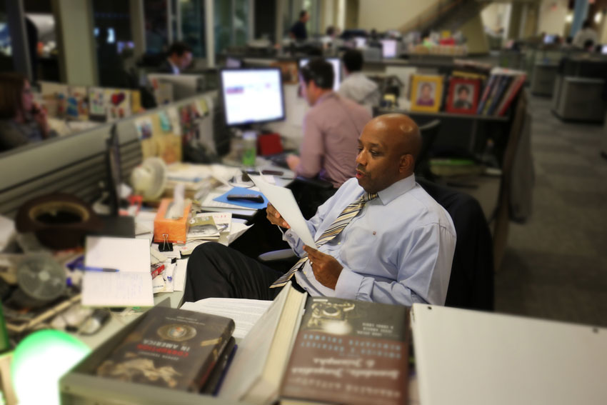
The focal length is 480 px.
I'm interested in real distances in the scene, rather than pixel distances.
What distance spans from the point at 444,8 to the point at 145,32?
40.2 ft

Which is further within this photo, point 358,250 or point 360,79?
point 360,79

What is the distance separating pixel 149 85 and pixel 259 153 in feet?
2.82

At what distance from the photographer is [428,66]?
4164 mm

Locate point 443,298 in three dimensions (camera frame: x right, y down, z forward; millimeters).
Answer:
(299, 204, 1016)

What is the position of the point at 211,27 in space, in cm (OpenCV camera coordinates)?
(-150, -283, 771)

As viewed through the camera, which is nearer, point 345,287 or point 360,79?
point 345,287

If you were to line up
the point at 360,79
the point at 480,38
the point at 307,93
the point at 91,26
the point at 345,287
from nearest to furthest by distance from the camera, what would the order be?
the point at 345,287
the point at 307,93
the point at 360,79
the point at 91,26
the point at 480,38

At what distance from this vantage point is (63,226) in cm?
68

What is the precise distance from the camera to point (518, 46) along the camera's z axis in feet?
46.1

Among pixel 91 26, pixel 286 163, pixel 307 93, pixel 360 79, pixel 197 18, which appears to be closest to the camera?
pixel 286 163

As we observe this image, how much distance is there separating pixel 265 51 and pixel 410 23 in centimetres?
1320

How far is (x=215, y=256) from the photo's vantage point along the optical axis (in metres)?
1.09

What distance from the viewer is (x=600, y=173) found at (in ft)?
18.0

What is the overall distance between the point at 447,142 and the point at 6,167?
9.70 ft

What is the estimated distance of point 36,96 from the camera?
288 centimetres

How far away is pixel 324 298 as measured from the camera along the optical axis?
0.86 metres

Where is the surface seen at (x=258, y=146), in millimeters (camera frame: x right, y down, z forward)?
(-270, -335, 2832)

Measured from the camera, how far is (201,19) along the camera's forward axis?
7.81 meters

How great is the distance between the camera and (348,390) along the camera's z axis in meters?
0.66

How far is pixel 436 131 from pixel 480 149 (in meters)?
1.46

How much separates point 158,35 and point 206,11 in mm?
1183

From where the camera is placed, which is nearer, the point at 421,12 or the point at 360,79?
the point at 360,79
